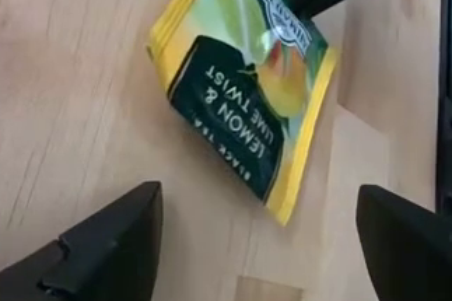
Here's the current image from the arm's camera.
Prompt: sideways and vertical correction to aim the gripper at the yellow-green foil tea sachet in centimeters? Round it. Return JSON. Use signs: + is right and down.
Response: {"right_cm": -1, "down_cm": -3}

Prompt: Tool tip moves 1.1 centimetres along its heading. Still short of the yellow-green foil tea sachet afterwards? Return JSON.
Response: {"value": true}

